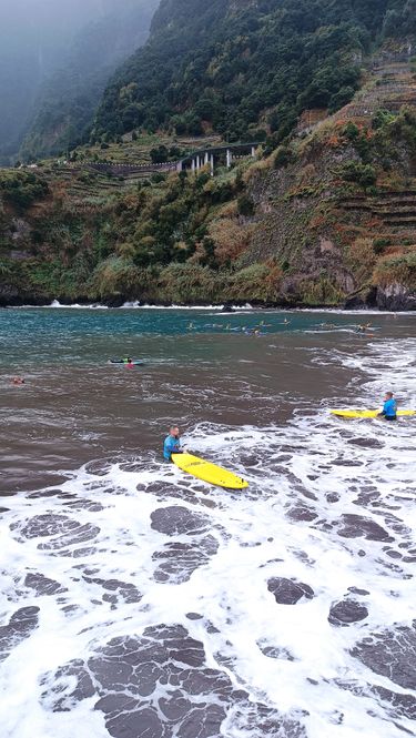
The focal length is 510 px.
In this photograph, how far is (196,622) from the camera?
7133mm

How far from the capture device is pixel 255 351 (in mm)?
30719

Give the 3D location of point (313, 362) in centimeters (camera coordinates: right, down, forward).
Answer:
(545, -34, 2661)

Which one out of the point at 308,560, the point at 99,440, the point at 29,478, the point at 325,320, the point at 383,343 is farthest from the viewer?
the point at 325,320

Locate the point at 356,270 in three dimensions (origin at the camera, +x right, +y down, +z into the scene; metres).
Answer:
(16.20, -10.76, 56.12)

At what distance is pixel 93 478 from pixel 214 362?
15.9m

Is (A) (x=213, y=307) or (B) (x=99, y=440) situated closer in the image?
(B) (x=99, y=440)

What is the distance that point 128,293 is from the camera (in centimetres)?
7150

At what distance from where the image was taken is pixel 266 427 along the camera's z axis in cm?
1598

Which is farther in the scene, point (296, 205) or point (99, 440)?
point (296, 205)

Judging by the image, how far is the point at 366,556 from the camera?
8.68 metres

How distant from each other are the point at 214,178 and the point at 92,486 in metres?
74.2

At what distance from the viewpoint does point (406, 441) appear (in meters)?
14.9

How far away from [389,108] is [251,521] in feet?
245

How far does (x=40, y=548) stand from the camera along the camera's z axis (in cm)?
895

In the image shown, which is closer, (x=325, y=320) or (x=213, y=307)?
(x=325, y=320)

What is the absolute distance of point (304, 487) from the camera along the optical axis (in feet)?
38.0

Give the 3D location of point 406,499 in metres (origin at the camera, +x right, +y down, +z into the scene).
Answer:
(4.18, 2.76, 10.85)

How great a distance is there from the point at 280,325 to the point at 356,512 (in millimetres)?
34178

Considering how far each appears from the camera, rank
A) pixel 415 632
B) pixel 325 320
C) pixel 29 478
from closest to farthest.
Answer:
pixel 415 632 → pixel 29 478 → pixel 325 320

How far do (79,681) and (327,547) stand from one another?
184 inches

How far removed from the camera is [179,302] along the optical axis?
6838 cm

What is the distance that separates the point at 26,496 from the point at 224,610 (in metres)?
5.54
